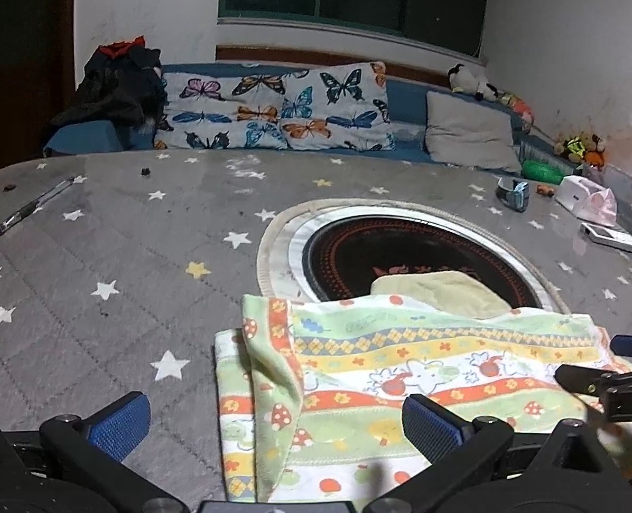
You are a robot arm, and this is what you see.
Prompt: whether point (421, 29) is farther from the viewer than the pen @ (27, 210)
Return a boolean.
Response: True

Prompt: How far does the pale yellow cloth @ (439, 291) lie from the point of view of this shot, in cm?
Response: Around 31.3 centimetres

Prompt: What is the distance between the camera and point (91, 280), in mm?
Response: Around 276 millimetres

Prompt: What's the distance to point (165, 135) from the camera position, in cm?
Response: Around 162.7 centimetres

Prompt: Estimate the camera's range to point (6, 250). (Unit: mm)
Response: Around 296 millimetres

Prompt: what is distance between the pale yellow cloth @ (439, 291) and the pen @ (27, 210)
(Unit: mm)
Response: Around 437 millimetres

